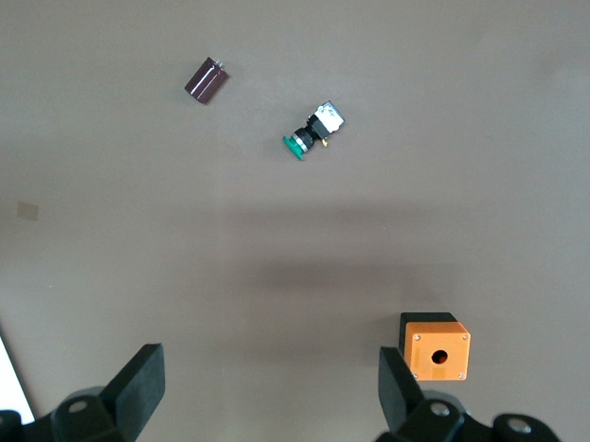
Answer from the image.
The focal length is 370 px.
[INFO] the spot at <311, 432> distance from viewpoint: 59.1 cm
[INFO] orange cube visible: yep
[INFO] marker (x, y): no marker visible
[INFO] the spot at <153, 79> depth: 48.5 cm
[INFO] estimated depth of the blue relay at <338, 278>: not in frame
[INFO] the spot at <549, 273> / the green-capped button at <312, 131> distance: 40.2 cm
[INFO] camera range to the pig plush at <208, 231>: pig plush not found
